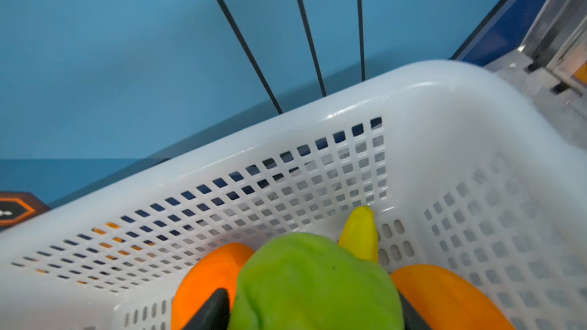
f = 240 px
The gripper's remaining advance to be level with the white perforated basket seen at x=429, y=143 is 6.2cm.
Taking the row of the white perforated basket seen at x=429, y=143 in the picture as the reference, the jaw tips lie below it.
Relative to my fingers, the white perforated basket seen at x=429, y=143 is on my right.
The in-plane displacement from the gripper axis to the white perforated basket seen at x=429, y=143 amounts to 7.2cm right and 3.7cm up.
